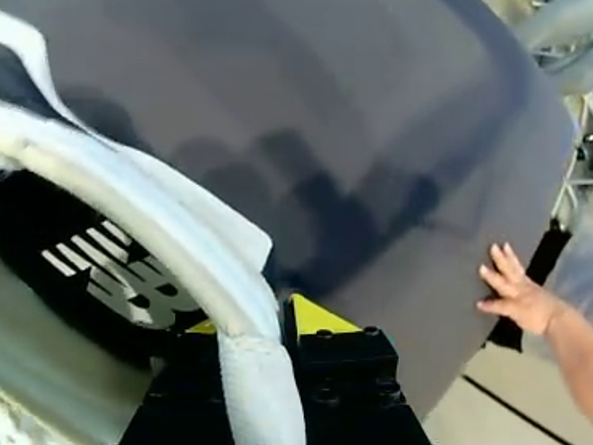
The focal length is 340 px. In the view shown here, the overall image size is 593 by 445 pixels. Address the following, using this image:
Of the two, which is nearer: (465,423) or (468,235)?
(468,235)

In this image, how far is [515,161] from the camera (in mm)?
432

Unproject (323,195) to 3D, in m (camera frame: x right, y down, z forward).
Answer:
(0.030, -0.030, 0.371)

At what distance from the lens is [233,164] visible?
34.7 cm

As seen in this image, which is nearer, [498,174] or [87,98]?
[87,98]

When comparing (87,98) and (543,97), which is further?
(543,97)

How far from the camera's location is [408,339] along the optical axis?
41.7 cm

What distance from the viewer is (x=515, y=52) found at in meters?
0.420

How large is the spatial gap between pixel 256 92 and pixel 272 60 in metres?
0.043

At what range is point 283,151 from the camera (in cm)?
35.7

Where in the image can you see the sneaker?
(68,177)

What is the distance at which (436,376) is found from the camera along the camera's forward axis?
0.437 m

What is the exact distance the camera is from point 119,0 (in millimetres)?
295

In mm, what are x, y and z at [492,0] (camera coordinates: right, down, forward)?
(1056, -1086, 1266)

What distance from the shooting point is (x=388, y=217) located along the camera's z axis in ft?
1.284

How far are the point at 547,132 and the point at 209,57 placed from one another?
1.772 ft

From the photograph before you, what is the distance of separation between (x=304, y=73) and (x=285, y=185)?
128mm

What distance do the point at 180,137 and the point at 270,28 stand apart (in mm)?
162
